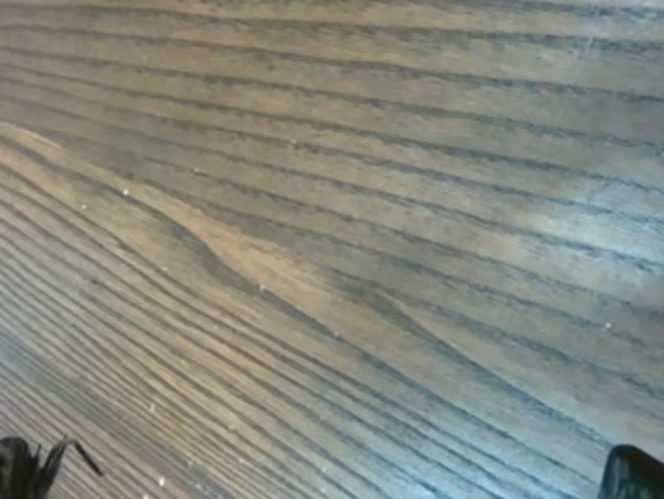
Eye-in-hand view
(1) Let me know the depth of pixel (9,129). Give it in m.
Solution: 0.221 m.
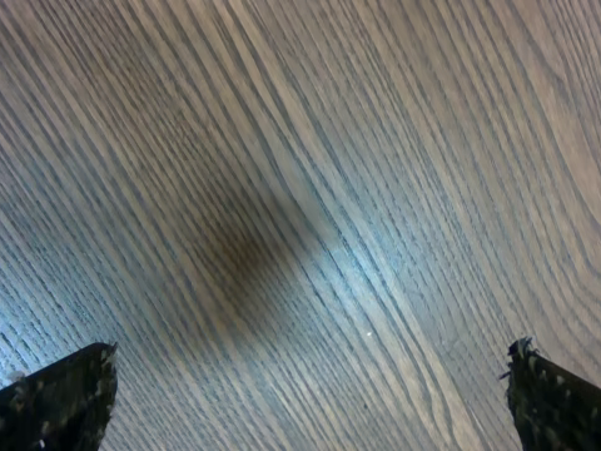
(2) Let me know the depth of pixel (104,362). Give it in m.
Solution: 0.093 m.
